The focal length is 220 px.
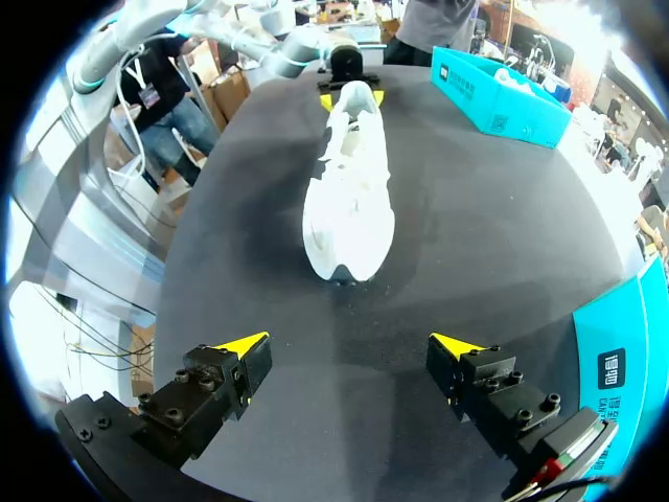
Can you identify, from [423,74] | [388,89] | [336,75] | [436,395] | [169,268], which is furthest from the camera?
[423,74]

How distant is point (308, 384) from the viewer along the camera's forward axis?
0.664ft

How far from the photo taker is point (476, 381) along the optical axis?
6.0 cm

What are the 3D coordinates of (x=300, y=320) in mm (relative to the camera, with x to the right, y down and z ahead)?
(-55, 71, 235)

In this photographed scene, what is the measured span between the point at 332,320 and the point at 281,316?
0.197 ft

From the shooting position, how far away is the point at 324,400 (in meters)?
0.194

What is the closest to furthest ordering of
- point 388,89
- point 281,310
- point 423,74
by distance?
point 281,310
point 388,89
point 423,74

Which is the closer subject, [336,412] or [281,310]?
[336,412]

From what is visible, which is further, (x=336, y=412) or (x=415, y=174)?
(x=415, y=174)

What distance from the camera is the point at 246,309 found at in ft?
0.801

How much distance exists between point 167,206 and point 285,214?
1193 millimetres

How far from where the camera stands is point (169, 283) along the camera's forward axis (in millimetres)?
268

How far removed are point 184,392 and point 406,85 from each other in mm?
776

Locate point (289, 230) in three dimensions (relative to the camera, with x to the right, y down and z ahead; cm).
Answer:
(-8.2, -3.6, 29.0)

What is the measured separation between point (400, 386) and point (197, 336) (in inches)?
10.31

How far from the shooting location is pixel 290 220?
0.298m

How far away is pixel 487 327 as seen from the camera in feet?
0.692

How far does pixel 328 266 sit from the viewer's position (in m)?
0.214

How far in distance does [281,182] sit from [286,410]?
0.327 metres

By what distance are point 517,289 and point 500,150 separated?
318 millimetres

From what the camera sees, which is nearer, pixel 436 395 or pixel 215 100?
pixel 436 395

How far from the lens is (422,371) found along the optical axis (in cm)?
19.9

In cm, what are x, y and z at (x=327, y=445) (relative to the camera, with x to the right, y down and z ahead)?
(-2.3, 19.9, 16.9)
